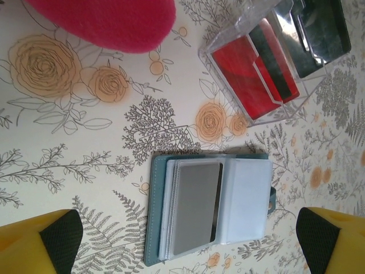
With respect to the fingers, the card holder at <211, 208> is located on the right.
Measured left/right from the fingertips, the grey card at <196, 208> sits 0.9 centimetres right.
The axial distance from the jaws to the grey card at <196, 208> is 9.7 centimetres.
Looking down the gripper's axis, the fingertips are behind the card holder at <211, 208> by 10.5 centimetres.
